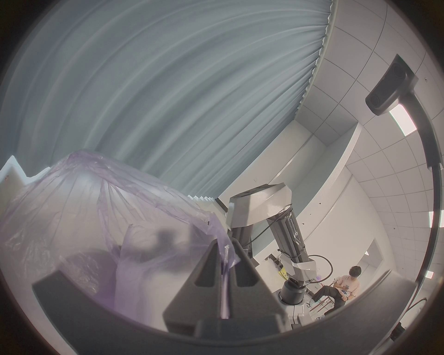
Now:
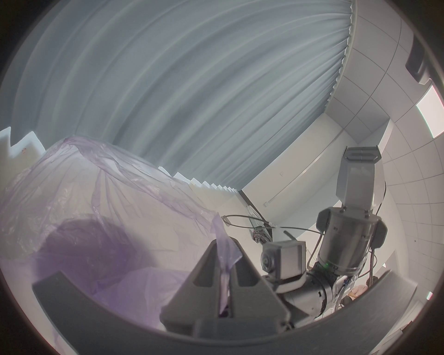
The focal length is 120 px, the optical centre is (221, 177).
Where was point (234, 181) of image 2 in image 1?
[210, 190]
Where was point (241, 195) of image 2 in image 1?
[217, 203]
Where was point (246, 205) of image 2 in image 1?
[223, 212]
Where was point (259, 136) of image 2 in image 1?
[230, 147]
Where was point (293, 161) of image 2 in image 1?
[266, 166]
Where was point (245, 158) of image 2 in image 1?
[219, 168]
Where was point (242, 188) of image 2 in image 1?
[218, 196]
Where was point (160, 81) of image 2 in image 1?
[130, 105]
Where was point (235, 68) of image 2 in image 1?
[204, 87]
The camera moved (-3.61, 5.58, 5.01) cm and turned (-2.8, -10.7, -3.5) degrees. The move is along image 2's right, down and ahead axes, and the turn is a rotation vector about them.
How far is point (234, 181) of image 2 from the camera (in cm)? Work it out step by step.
Same point in image 1: (210, 190)
Lens distortion: small
Without the rotation = (210, 190) rotated by (2.8, 10.7, 3.5) degrees = (232, 184)
Parallax in y = 184 − 181 = 3 px, too small to triangulate
Depth ≈ 196.0 cm
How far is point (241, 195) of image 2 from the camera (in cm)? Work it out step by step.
Same point in image 1: (217, 203)
Lens distortion: small
Without the rotation = (217, 203) rotated by (2.8, 10.7, 3.5) degrees = (238, 198)
Parallax in x = 238 − 241 = -3 px, too small to triangulate
Depth ≈ 265.5 cm
